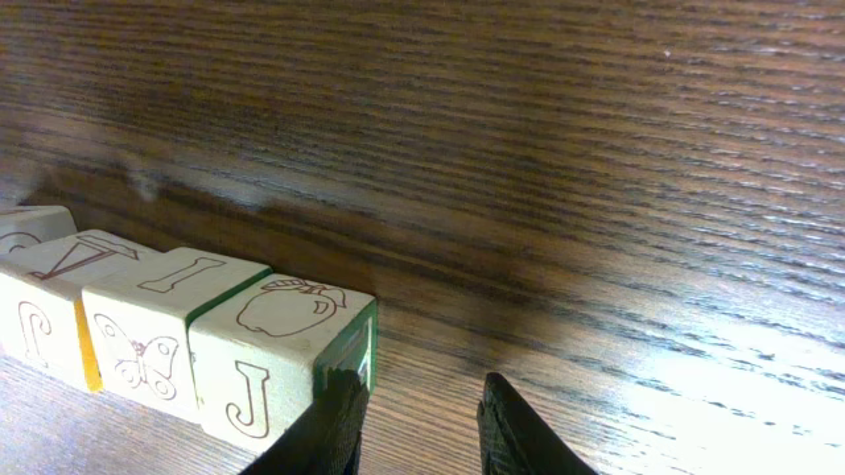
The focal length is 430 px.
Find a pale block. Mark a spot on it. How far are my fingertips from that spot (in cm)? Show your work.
Where the fingertips would meet: at (417, 393), depth ≈ 9.5 cm
Pale block: at (292, 330), depth ≈ 8.8 cm
Ahead = object depth - fingertip depth = 8.8 - 9.5 = -0.7 cm
Right of the fingertips ≈ -2.6 cm
Down from the fingertips ≈ -1.5 cm
Total distance = √(ahead² + right² + down²) = √((-0.7)² + (-2.6)² + (-1.5)²) = 3.1 cm
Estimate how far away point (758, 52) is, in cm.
6.9
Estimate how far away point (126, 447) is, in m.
0.168
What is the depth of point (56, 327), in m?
0.102
